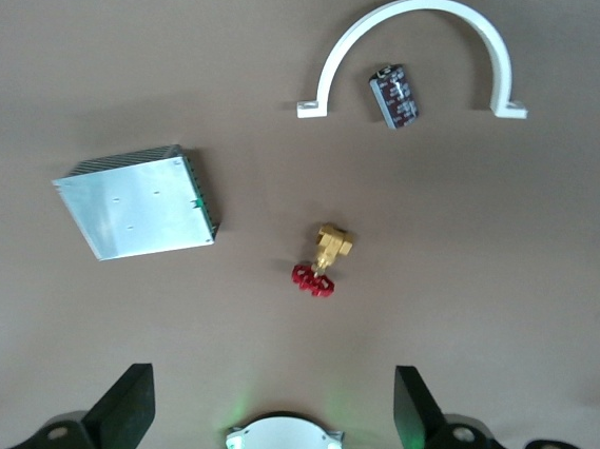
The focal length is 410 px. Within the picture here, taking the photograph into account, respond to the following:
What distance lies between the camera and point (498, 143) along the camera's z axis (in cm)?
39.5

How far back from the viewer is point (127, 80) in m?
0.370

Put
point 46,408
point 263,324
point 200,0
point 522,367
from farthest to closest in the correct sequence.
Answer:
point 46,408 > point 522,367 > point 263,324 > point 200,0

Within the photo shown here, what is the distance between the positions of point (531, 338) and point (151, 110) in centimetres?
54.1

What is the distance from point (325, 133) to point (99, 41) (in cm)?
21.3

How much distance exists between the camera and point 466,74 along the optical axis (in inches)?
14.25

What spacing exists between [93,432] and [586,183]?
1.560 feet

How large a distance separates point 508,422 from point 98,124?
71.3 cm

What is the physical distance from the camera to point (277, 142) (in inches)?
15.74

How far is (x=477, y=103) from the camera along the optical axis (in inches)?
14.78

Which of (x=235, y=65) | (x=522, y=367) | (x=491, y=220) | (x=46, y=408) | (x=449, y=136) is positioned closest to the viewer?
(x=235, y=65)

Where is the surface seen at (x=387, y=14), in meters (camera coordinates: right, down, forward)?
(0.068, -0.163, 0.318)

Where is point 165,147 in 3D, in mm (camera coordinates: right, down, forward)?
(-132, -76, 402)

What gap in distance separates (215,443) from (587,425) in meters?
0.610

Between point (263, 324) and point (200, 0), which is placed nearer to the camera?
point (200, 0)

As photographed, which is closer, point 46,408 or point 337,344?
point 337,344

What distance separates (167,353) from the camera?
0.568 m

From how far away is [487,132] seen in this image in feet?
1.279

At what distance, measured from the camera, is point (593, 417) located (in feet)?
2.072

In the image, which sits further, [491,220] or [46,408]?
[46,408]

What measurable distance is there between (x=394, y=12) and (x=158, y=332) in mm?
467

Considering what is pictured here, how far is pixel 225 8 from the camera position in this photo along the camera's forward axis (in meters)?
0.338

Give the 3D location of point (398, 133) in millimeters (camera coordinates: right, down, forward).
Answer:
(94, -87, 392)
